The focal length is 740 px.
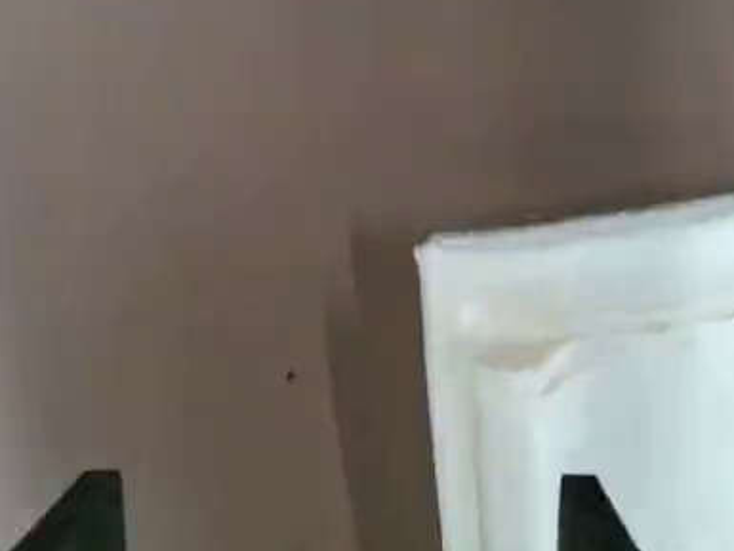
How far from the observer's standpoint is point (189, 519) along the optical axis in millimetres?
256

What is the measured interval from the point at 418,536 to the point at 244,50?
0.181 m

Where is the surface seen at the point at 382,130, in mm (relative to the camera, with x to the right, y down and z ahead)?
(5, -50, 253)

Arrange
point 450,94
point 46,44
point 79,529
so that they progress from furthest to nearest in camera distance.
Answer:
point 450,94 → point 46,44 → point 79,529

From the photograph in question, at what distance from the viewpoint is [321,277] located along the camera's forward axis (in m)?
0.255

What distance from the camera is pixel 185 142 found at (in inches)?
9.51

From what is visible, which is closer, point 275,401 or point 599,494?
point 599,494

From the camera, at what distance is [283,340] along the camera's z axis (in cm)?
25.5

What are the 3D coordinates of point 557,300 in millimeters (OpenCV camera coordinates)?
(68, 9, 261)

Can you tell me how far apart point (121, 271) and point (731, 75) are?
0.763ft

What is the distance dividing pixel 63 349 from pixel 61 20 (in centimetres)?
10.5

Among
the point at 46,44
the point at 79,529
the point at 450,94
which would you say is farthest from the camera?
the point at 450,94

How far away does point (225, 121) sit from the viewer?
0.243m

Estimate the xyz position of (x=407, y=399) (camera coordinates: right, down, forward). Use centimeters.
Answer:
(1.4, 4.4, 26.5)

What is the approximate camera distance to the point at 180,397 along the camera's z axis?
25.0 centimetres

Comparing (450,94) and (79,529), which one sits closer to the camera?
(79,529)

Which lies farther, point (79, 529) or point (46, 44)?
point (46, 44)

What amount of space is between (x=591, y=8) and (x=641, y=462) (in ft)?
0.552

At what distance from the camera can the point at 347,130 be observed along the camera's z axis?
251 millimetres

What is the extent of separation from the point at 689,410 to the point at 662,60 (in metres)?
0.131

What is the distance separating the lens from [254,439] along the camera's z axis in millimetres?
257

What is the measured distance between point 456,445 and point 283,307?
78 millimetres

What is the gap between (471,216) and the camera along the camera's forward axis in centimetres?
26.2
